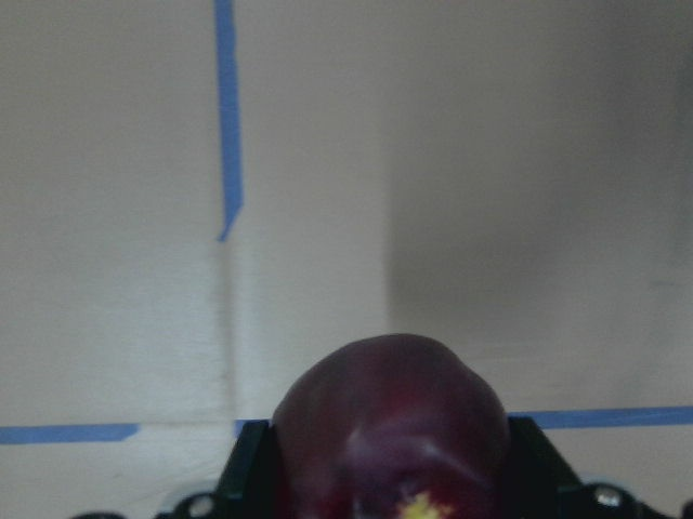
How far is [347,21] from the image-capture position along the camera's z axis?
23.8cm

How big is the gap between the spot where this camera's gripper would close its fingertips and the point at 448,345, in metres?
0.105

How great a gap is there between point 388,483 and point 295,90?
0.191 metres

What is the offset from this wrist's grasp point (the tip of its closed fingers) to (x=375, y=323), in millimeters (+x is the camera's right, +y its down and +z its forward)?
(2, -25, 96)

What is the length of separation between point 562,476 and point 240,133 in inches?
7.91

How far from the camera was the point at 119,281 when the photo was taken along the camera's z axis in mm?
258

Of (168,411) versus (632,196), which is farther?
(168,411)

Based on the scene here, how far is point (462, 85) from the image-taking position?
0.787 feet

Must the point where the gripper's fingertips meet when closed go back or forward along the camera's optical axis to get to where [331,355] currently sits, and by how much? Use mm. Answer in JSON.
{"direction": "back", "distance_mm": 20}

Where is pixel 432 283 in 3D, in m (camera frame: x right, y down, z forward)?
(0.042, 0.012, 0.253)

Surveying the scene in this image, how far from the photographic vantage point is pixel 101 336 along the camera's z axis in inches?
10.31

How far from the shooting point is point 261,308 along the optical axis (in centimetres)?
25.7

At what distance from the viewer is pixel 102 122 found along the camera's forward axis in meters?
0.248

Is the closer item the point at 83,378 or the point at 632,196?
the point at 632,196

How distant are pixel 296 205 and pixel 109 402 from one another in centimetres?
14.4

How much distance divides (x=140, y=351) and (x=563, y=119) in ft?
0.792

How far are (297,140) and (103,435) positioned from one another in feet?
0.614

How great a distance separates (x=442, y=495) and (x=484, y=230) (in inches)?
6.34

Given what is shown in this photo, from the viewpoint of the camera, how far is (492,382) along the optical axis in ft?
0.847

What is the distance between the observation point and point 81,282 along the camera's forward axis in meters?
0.259

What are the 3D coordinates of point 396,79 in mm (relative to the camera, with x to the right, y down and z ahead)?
(23, -86, 240)

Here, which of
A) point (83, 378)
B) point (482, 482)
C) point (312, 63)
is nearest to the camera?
point (482, 482)

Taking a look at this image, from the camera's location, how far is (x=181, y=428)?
0.875 feet

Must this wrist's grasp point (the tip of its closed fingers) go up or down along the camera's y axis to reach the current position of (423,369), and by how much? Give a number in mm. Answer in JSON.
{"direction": "up", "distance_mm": 31}

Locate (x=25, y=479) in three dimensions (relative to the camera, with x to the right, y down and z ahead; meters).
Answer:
(-0.177, 0.121, 0.274)

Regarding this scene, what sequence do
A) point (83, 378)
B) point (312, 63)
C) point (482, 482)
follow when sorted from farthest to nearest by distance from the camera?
1. point (83, 378)
2. point (312, 63)
3. point (482, 482)

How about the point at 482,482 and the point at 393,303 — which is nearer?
the point at 482,482
